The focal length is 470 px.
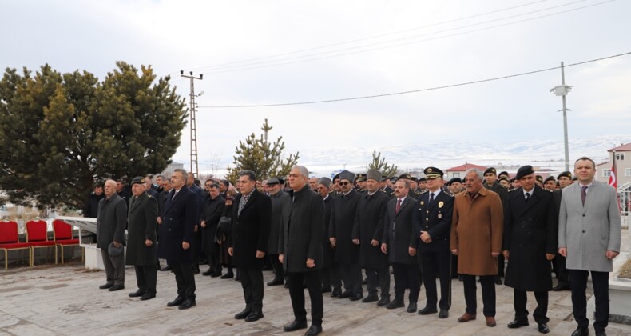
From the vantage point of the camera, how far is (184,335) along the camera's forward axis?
5434mm

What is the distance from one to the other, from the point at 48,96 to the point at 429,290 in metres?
11.1

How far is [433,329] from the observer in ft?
18.0

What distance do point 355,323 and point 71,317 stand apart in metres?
3.89

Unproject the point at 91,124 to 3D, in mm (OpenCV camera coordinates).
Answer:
(-6054, -1176, 12680)

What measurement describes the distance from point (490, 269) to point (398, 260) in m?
1.30

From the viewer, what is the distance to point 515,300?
5.57 meters

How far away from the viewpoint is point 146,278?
756 centimetres

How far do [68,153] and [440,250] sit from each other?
10.7 meters

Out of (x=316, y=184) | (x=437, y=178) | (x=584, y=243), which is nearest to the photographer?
(x=584, y=243)

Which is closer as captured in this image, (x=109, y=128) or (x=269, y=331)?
(x=269, y=331)

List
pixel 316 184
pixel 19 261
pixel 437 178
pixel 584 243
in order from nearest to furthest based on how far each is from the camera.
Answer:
pixel 584 243
pixel 437 178
pixel 316 184
pixel 19 261

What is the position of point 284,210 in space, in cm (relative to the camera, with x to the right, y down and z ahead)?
(-39, 55, 599)

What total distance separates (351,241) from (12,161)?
10029mm

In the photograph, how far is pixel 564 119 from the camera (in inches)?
1022

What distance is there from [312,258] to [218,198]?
4.54 m

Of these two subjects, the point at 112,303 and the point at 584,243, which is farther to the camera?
the point at 112,303

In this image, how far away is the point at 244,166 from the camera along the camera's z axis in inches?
763

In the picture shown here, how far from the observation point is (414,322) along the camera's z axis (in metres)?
5.82

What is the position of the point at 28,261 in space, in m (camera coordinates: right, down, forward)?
(-7.09, 2.30, 11.59)

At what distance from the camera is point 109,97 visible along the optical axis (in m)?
12.7

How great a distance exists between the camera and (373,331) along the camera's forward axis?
5.45m
